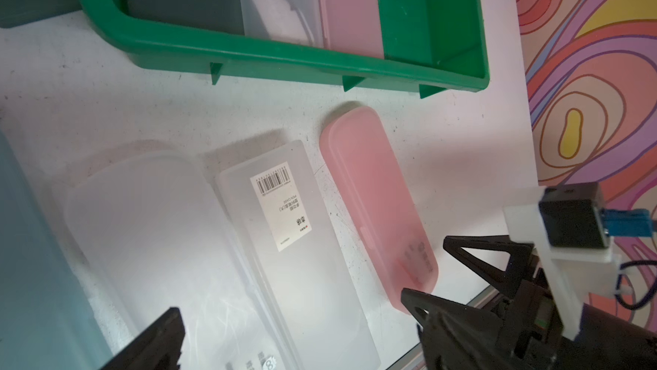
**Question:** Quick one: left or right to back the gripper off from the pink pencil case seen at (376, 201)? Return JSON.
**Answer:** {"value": "left"}

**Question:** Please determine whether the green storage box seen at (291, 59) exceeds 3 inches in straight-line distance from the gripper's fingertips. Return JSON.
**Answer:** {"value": true}

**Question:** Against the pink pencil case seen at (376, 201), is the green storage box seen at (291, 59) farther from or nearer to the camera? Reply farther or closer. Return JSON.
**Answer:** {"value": "closer"}

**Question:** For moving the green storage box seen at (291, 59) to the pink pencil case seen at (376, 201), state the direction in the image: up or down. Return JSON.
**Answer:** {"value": "down"}

